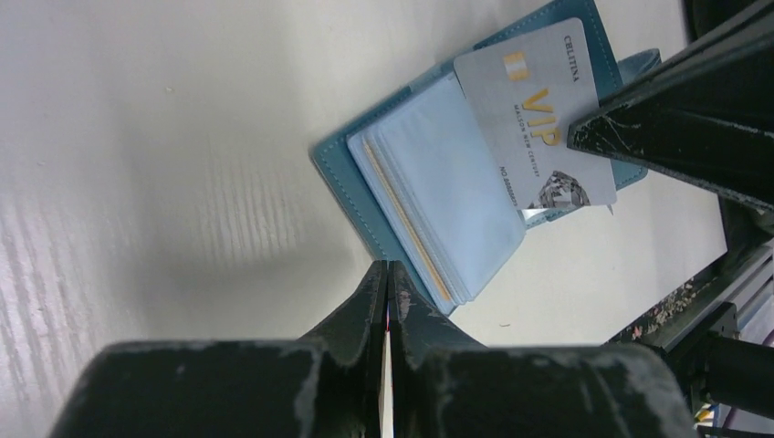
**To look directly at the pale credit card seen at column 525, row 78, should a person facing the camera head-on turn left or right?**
left

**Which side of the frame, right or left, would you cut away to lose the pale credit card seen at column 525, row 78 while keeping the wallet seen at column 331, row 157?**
right

